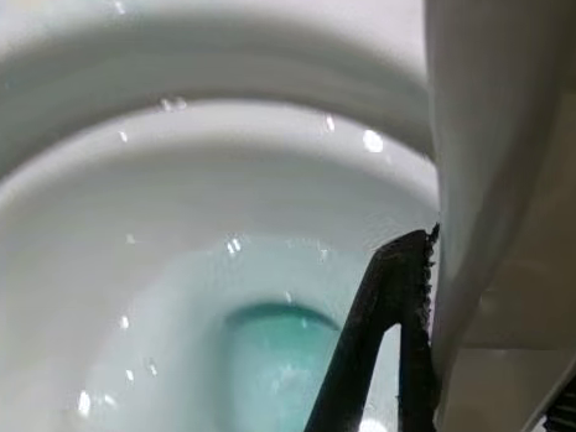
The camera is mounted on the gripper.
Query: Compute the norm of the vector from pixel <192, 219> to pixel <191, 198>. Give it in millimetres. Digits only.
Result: 15
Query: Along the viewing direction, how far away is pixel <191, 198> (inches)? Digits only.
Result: 14.3
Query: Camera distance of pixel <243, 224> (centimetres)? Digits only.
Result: 37.9
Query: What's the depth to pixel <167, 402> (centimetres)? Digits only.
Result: 40.2
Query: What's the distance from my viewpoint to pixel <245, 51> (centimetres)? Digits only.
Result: 29.6
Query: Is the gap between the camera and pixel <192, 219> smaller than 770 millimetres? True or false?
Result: True
